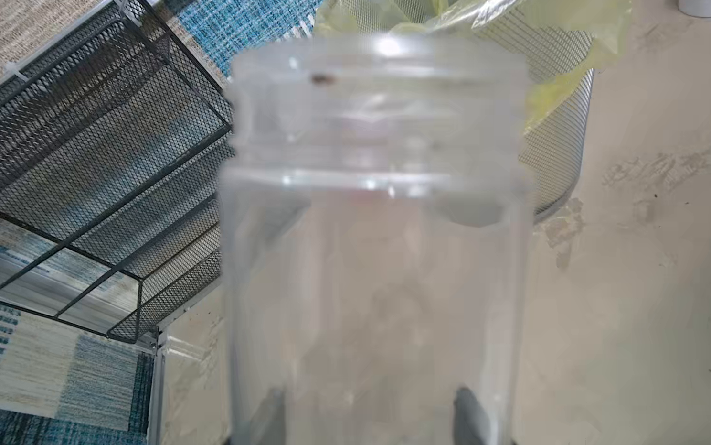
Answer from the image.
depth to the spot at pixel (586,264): 32.9 cm
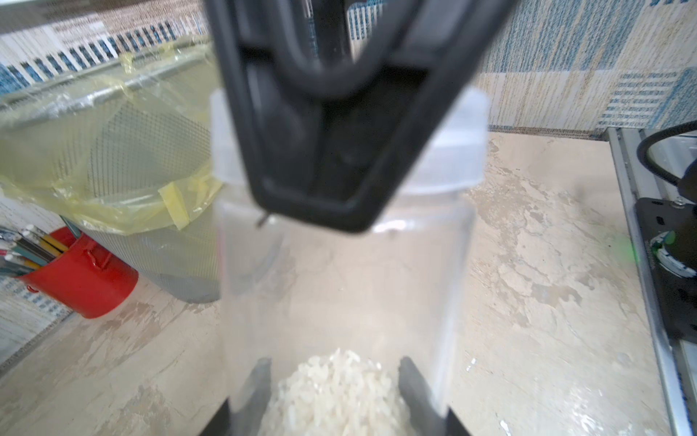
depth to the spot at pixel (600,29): 42.0 cm
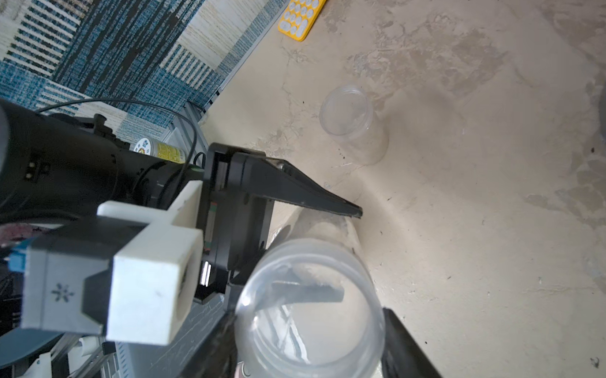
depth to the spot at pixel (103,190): 15.4 cm
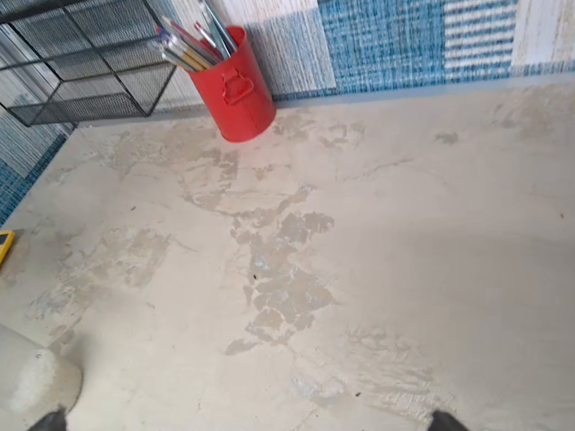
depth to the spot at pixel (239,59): 47.1 cm
